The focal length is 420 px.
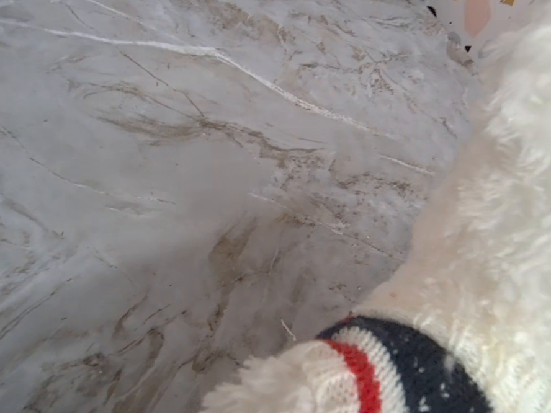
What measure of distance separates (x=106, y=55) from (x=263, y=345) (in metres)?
0.282

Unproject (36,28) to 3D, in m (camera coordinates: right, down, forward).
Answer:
(-0.199, -0.138, 0.405)

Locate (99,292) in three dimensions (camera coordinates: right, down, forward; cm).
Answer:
(-11.2, 5.4, 28.5)

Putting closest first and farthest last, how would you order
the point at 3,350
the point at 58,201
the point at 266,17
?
1. the point at 3,350
2. the point at 58,201
3. the point at 266,17

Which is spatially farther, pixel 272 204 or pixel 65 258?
pixel 272 204

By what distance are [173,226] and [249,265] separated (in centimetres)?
6.3

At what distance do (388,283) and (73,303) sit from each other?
21.8 cm

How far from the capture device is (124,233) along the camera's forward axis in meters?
0.313

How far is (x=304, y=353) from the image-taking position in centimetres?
10.4

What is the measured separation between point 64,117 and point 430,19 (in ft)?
1.808

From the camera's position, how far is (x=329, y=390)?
3.59 inches

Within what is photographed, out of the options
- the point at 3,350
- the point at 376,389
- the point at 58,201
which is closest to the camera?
the point at 376,389

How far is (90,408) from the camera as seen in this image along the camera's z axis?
0.244 meters

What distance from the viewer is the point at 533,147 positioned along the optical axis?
0.108m

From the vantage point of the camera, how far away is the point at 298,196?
1.240 feet

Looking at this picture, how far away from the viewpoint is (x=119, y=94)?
0.389 metres

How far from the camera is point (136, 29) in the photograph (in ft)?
1.455

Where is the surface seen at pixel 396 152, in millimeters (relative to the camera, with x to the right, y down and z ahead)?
(135, -53, 454)

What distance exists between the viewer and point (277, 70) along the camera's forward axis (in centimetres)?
47.2

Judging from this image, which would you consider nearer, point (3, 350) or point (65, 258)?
point (3, 350)

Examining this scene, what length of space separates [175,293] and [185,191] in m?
0.085

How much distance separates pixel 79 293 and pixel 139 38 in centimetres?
25.3

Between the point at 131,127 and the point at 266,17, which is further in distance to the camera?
the point at 266,17
